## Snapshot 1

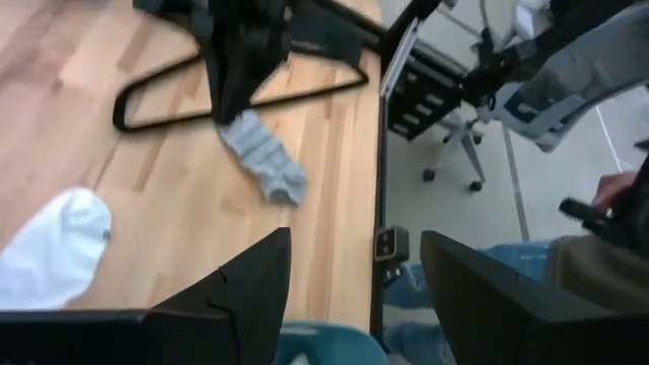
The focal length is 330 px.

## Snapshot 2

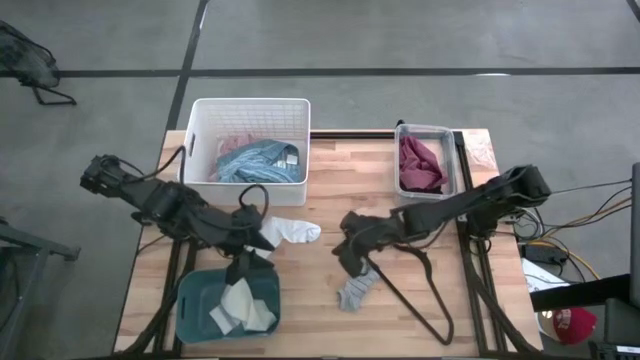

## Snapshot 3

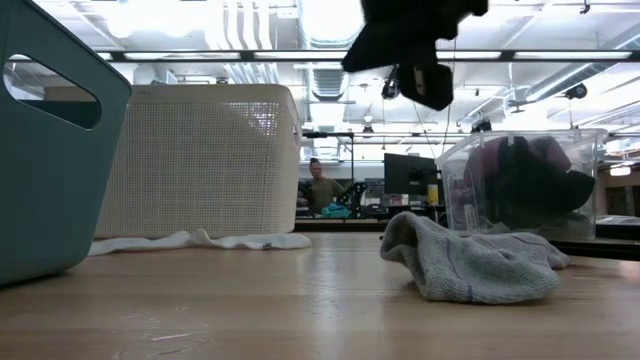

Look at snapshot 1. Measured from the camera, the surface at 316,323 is 31.1 cm away.
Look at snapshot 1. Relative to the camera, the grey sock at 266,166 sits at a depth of 45.0 cm.
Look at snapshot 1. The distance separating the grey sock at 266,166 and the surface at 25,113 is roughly 26.7 cm.
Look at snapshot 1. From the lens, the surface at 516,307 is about 6.1 cm away.
